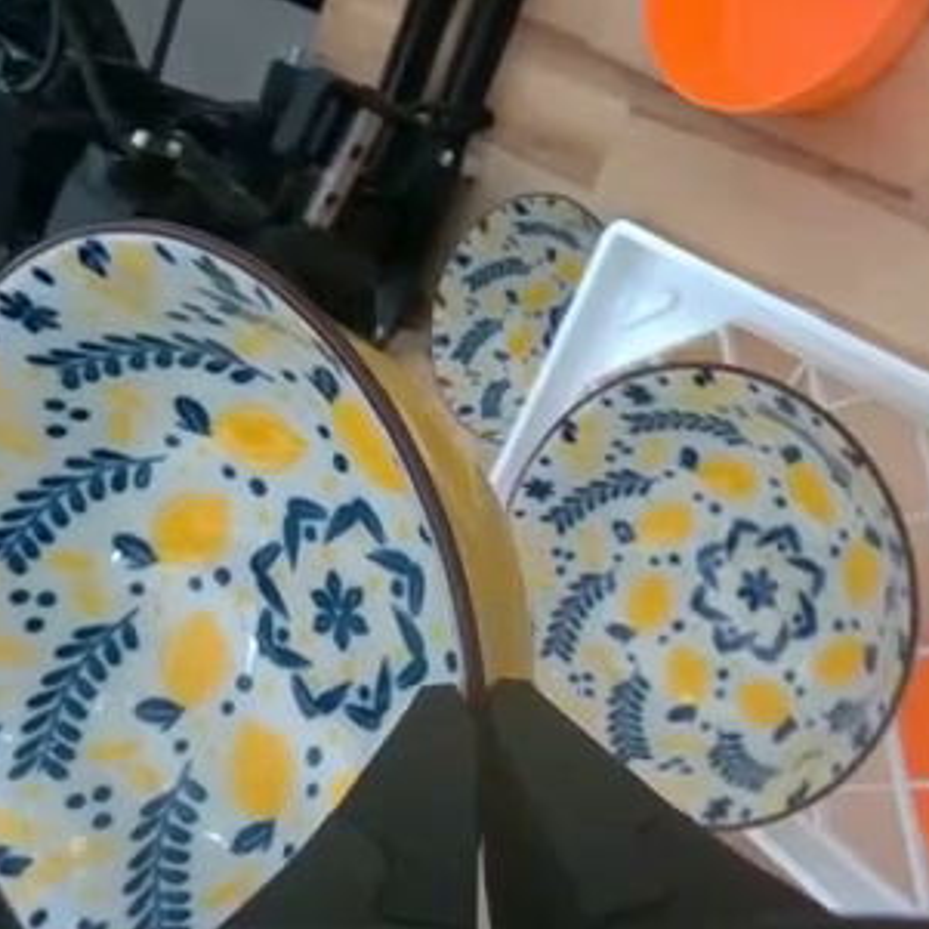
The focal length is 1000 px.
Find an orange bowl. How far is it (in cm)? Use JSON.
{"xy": [763, 54], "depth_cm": 44.0}
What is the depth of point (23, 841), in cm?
17.3
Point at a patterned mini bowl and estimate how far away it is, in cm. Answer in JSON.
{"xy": [510, 282], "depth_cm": 52.2}
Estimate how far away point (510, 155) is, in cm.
55.9
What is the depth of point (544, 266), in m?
0.515
